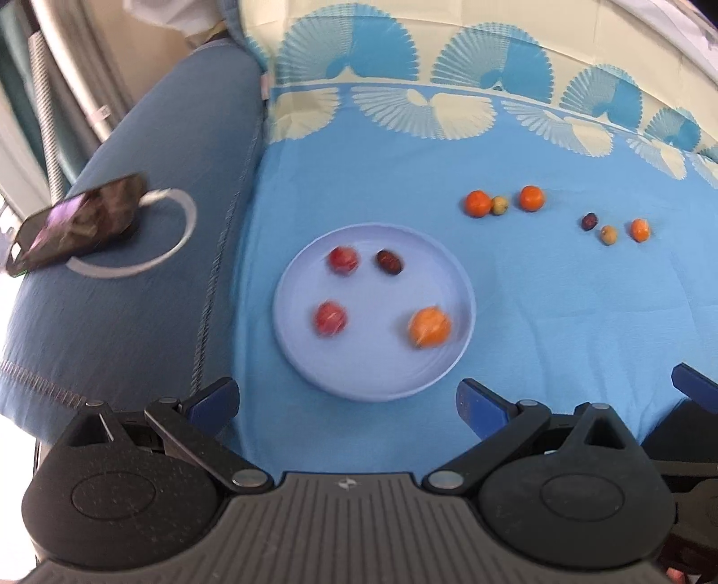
If a laser pointer's dot moved from the dark date to the dark phone on a screen displaying this picture, would it travel right or left?
A. left
B. right
A. left
Turn the picture upside down. Is the orange at (429, 327) now to the left or right of the dark phone?
A. left
B. right
A. left
For an observer way out past the dark date and the dark phone, facing the camera, which would be the background object, the dark phone or the dark date?
A. the dark phone
B. the dark date
A. the dark phone
